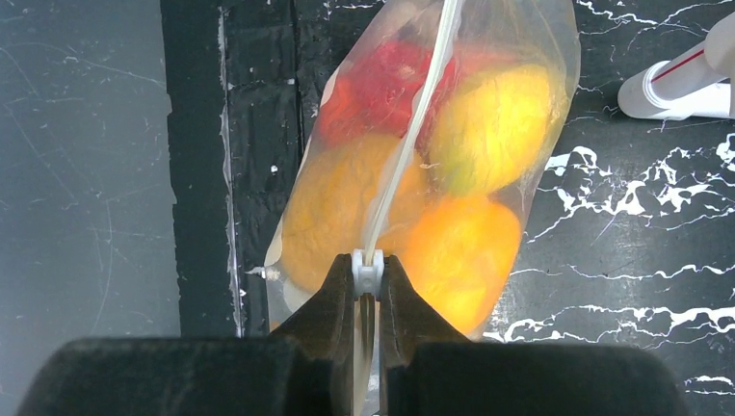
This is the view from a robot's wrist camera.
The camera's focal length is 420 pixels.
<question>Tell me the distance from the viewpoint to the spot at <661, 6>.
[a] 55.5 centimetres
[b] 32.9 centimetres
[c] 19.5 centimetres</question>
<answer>b</answer>
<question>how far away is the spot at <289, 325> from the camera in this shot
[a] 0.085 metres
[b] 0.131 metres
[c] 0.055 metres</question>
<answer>a</answer>
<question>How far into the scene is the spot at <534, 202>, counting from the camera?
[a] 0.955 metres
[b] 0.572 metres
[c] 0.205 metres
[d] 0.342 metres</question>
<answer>d</answer>
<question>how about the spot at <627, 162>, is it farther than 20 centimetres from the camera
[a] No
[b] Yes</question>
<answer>b</answer>
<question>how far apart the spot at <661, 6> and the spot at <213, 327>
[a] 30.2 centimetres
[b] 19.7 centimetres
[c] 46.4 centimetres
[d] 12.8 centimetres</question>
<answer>c</answer>
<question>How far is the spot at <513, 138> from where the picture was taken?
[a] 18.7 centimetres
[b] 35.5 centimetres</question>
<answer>a</answer>
